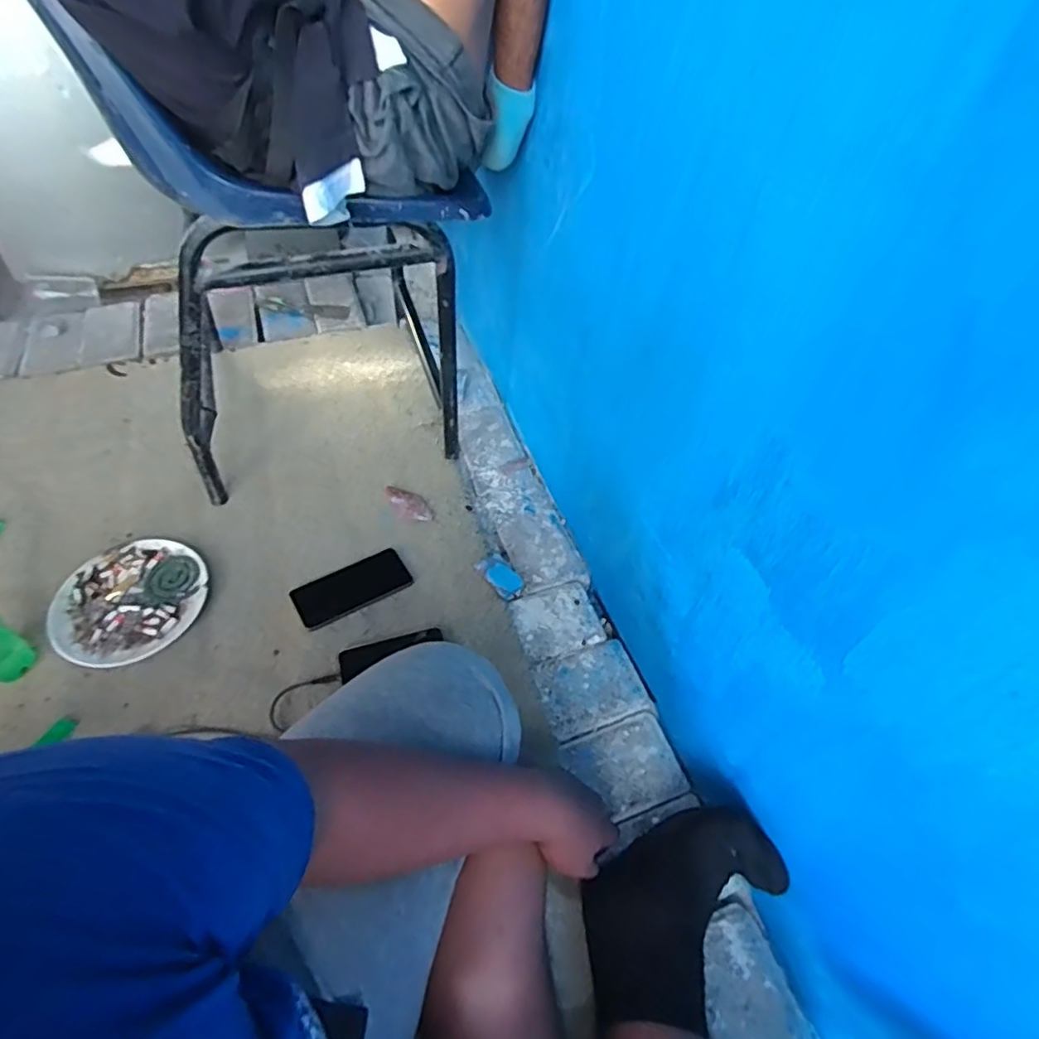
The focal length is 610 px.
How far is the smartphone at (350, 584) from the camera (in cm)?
89.4
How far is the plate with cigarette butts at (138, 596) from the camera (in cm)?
85.9
